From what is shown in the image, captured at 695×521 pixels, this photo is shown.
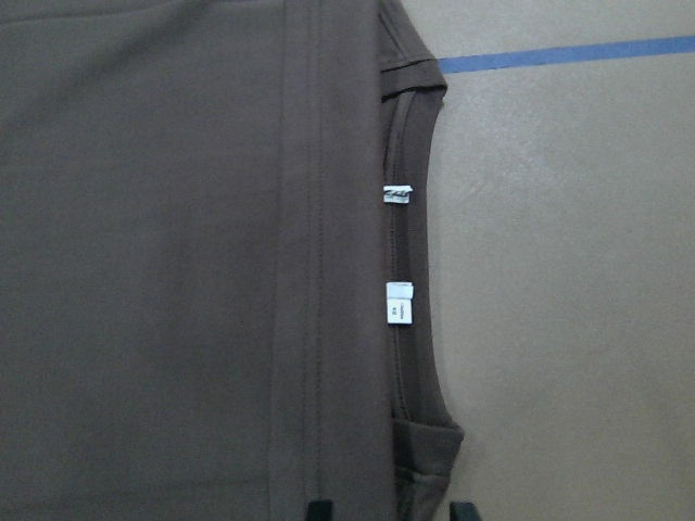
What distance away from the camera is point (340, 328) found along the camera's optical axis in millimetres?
222

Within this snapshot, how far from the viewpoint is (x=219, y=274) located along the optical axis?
0.781 feet

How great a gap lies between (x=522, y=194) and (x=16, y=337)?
249 millimetres

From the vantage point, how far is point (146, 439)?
0.214 meters

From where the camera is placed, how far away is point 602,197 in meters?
0.232

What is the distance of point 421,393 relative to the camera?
20.9 cm

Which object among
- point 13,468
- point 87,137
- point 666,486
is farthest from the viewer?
point 87,137

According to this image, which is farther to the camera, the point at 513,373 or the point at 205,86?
the point at 205,86

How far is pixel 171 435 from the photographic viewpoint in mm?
214

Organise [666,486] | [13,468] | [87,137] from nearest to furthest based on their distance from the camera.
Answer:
[666,486] → [13,468] → [87,137]

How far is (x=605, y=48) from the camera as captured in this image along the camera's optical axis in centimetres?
26.1

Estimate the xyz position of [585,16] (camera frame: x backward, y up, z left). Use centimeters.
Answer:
(-26.9, 13.0, -12.7)

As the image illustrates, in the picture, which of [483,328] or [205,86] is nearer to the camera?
[483,328]

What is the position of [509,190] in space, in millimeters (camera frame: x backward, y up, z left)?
(-238, 32, -76)

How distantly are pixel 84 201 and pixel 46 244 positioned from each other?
0.029 metres

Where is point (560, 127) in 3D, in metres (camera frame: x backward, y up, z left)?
(-0.247, 0.065, -0.104)

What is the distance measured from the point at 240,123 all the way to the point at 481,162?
12.7 cm

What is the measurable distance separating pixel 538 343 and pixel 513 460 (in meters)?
0.048

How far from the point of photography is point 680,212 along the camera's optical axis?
0.739 ft

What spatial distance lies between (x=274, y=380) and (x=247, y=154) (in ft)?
0.384

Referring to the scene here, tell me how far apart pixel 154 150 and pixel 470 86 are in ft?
0.558

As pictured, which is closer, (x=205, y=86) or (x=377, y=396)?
(x=377, y=396)

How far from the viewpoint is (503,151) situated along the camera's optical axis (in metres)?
0.246
